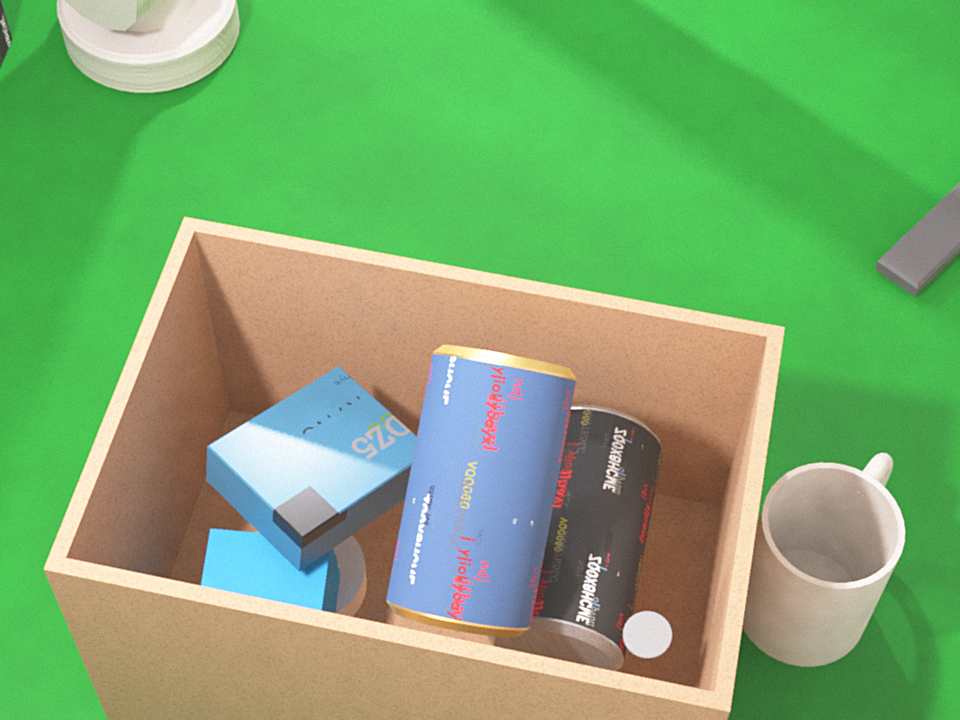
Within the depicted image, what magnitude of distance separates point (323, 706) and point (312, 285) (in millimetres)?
209

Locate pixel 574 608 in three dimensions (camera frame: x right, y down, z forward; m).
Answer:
(0.043, 0.114, 0.788)

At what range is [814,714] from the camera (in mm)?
892

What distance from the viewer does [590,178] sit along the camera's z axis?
1.091m

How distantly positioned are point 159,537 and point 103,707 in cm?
9.0

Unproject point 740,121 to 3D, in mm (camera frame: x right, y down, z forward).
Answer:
(171, -156, 1121)

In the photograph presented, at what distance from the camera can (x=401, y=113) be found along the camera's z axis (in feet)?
3.672

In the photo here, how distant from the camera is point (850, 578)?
3.058 feet

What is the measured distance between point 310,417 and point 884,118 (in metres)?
0.478

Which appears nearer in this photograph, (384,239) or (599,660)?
(599,660)

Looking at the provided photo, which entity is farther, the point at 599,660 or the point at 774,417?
the point at 774,417

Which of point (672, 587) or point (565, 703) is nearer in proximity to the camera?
point (565, 703)

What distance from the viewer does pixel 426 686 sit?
2.489ft

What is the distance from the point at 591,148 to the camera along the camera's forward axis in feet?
3.627

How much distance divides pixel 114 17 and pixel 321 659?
494 millimetres

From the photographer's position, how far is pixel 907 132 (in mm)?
1118

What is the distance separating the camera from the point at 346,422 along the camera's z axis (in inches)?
33.90
